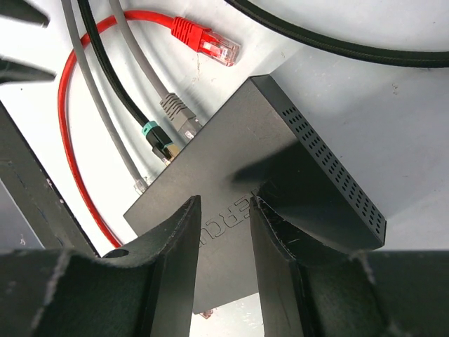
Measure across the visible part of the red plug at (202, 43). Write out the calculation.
True size ≈ 1.4 cm
Endpoints: (199, 52), (209, 29)
Size in pixels = √((209 - 199)² + (52 - 29)²) = 25 px
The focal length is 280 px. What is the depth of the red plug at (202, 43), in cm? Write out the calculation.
Distance from the camera = focal length · true size / size in pixels = 280 · 1.4 / 25 = 15.7 cm
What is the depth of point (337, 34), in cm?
12.7
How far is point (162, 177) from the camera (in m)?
0.186
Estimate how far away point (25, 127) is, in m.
0.318
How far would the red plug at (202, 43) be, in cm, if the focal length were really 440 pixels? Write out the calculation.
Distance from the camera = focal length · true size / size in pixels = 440 · 1.4 / 25 = 24.6 cm
